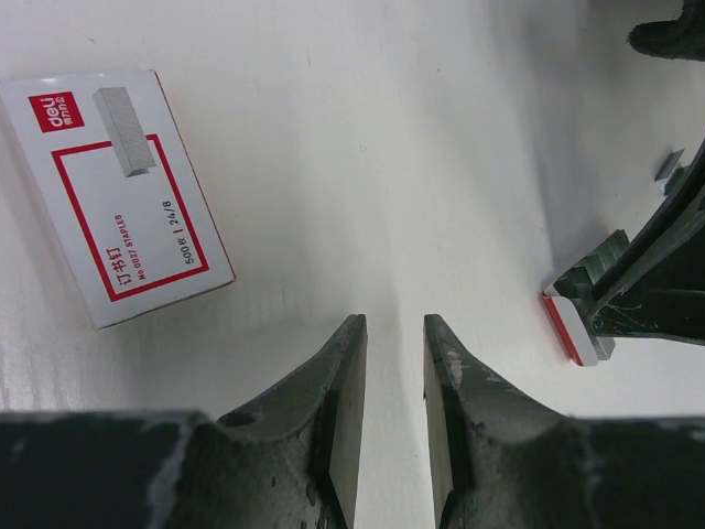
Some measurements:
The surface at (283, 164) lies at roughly 17.3 cm from the camera.
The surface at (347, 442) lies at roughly 9.8 cm from the camera.
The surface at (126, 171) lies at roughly 13.9 cm from the camera.
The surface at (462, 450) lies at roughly 6.6 cm from the camera.
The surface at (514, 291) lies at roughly 21.3 cm from the camera.
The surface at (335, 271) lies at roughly 17.5 cm from the camera.
